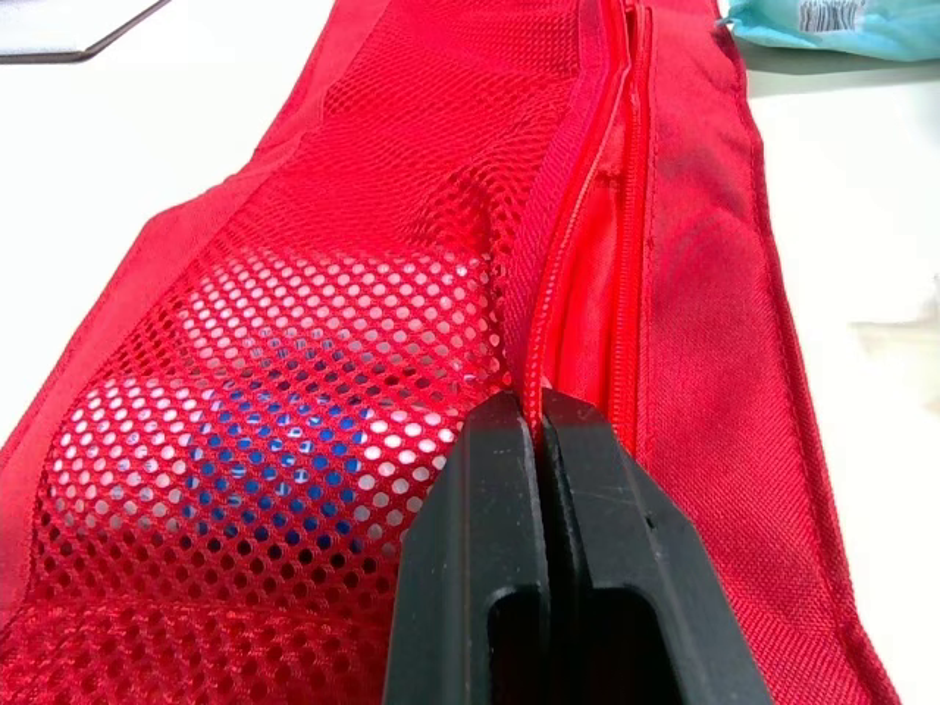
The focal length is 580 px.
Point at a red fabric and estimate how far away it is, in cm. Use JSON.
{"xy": [497, 194], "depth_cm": 12.5}
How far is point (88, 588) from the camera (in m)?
0.098
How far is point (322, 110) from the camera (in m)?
0.196
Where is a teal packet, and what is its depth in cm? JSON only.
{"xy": [896, 30], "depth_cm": 17.9}
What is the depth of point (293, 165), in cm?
17.6
